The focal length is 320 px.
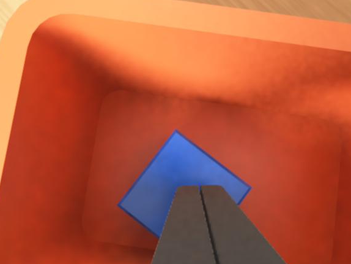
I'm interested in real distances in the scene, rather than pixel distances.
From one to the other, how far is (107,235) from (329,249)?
0.365ft

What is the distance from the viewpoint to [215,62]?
4.15 inches

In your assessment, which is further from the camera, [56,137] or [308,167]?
[308,167]

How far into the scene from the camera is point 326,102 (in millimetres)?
135

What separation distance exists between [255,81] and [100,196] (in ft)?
0.313

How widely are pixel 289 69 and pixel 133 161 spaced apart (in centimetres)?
9.1

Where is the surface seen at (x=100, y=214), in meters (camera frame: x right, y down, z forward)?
(-0.038, 0.042, 0.160)

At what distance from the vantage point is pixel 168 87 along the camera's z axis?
148 mm

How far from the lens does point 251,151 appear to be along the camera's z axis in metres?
0.164

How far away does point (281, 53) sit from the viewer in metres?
0.091

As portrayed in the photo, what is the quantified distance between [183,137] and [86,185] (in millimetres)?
64

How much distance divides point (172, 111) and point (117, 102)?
0.030 metres

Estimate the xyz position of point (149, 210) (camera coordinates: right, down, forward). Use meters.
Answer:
(-0.010, 0.031, 0.123)

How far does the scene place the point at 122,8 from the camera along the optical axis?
0.276 ft

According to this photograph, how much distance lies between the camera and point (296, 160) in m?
0.164

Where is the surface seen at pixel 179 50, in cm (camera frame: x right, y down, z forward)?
(0.1, -2.5, 10.0)

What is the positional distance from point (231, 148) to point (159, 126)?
0.039 meters

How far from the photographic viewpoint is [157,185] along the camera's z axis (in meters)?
0.124

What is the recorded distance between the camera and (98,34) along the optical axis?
96 millimetres
